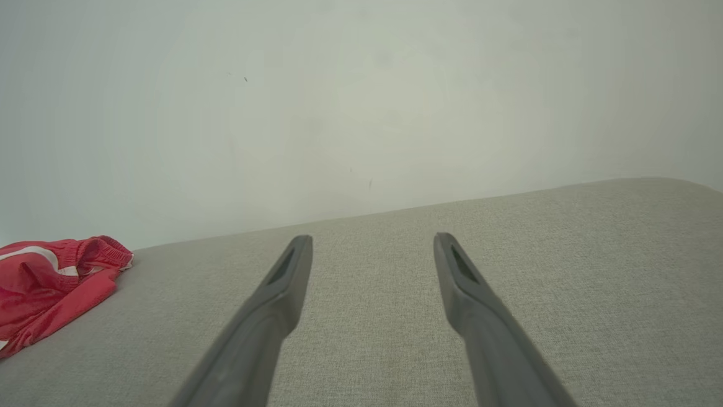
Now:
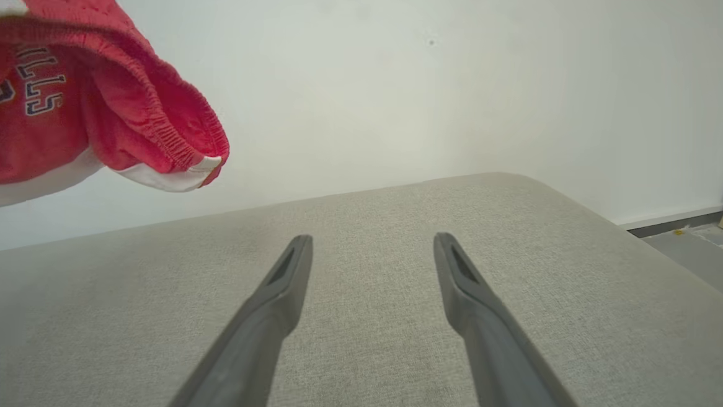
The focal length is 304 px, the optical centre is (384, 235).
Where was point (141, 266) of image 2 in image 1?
hidden
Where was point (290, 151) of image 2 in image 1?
[413, 157]
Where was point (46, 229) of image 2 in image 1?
[207, 226]
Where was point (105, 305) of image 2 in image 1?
hidden
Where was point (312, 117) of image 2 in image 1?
[438, 123]
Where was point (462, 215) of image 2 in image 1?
[627, 228]
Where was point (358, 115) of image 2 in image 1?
[484, 118]
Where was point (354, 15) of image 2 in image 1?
[488, 16]
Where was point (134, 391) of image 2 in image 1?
[319, 385]
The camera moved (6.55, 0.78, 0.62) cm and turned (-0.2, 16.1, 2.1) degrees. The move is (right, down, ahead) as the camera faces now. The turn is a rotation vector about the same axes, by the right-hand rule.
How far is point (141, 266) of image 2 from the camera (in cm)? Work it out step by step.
Match in image 1: hidden, so can't triangulate
Depth ≈ 32.6 cm
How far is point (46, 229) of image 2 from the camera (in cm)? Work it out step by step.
Match in image 1: (207, 226)
Lens distortion: too large to triangulate
Depth ≈ 57.8 cm
